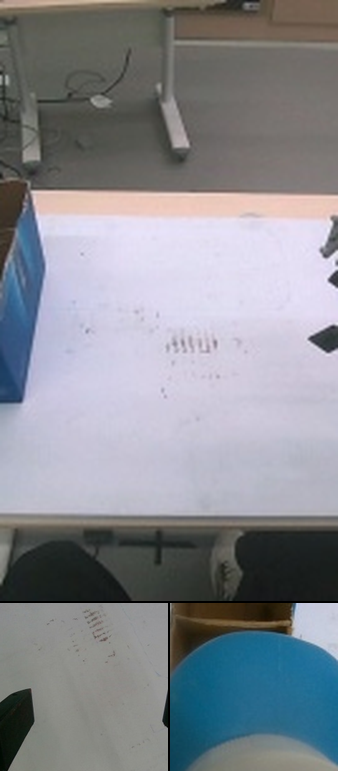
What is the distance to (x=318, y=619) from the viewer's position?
1.438 ft

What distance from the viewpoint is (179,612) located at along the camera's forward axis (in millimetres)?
292

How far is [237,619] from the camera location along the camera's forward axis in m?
0.417

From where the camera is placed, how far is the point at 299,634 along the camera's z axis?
0.436 metres
